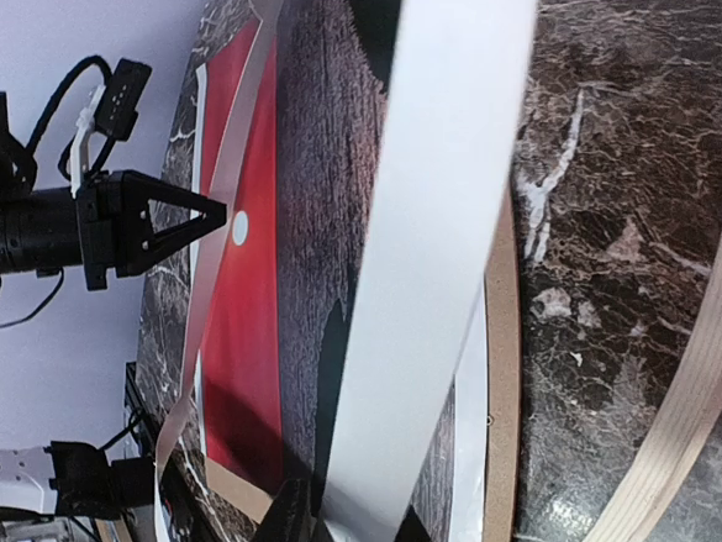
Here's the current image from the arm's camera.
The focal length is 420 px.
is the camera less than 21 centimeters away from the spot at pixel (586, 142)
Yes.

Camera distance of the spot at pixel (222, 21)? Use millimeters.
Roughly 393 millimeters from the viewpoint.

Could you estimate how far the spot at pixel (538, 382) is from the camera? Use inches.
The camera is 5.9 inches from the spot at pixel (538, 382).

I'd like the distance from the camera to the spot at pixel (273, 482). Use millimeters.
Roughly 267 millimeters from the viewpoint.

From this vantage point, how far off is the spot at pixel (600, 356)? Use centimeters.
Roughly 13.3 centimeters from the viewpoint.

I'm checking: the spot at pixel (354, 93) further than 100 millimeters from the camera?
Yes.

